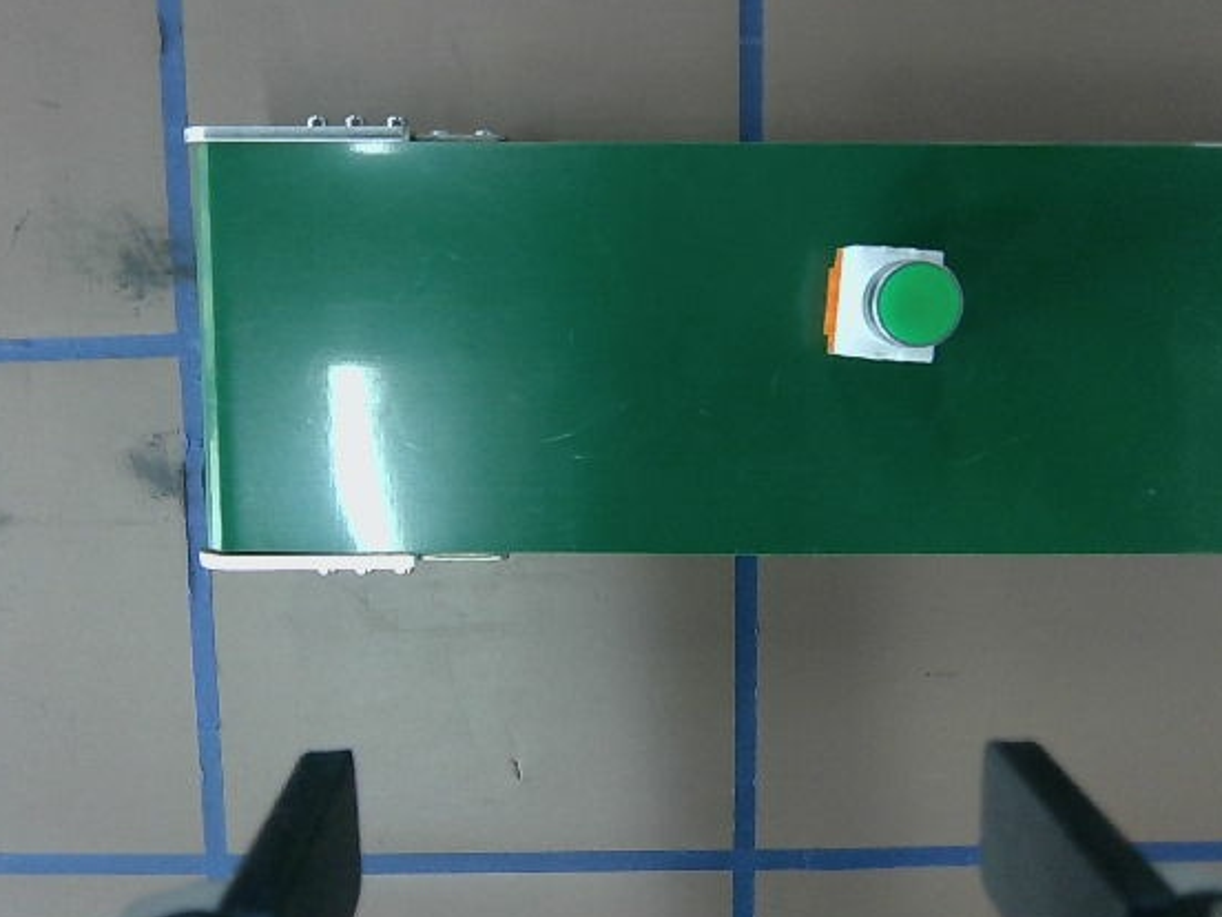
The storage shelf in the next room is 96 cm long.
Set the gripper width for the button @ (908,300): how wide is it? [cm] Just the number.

2.9

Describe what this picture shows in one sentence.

A green push button on a white and orange base sits on a green conveyor-like surface, above a floor marked with blue lines, with two dark gripper fingers at the bottom edge.

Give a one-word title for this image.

Button

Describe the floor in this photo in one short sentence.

The floor is greyish-brown and marked with a grid of blue lines.

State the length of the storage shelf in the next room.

96 cm

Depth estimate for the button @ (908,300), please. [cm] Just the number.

33.4

